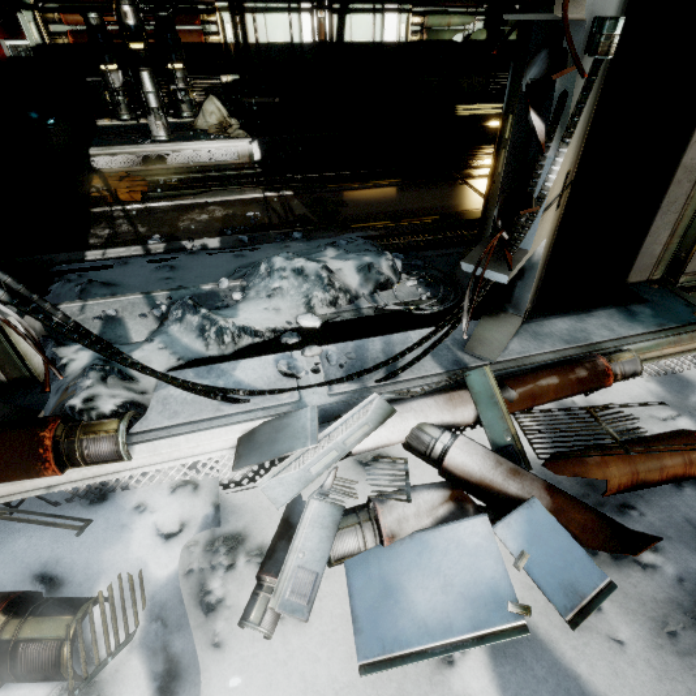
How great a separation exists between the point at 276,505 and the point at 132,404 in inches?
47.8

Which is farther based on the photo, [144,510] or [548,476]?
[548,476]

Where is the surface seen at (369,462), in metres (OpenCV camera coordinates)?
(0.15, 0.74, 2.73)

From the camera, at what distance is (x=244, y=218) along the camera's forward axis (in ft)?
20.7

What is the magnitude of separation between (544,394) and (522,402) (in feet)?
0.60

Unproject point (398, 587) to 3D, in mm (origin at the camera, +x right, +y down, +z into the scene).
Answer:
(253, 1179, 2071)

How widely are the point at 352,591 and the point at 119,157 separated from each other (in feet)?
27.9

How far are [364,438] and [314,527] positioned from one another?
59 centimetres

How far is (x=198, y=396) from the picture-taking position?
290 cm

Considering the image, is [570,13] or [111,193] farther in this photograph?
[111,193]

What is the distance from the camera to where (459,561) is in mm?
2083

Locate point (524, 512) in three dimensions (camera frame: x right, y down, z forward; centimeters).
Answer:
(96, 89, 221)

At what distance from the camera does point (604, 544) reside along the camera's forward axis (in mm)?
2077

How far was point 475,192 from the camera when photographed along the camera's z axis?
706 cm

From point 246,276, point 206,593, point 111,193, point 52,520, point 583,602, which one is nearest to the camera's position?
point 583,602

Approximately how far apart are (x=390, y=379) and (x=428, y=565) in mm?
1233

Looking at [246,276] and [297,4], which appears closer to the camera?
[246,276]

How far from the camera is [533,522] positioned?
7.15ft

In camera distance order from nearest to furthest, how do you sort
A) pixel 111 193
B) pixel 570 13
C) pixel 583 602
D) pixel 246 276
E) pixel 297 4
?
pixel 570 13 < pixel 583 602 < pixel 246 276 < pixel 111 193 < pixel 297 4

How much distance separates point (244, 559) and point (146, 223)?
5.44 meters

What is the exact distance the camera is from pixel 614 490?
2.40m

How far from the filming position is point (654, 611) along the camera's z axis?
6.55 feet

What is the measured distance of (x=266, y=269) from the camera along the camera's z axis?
149 inches
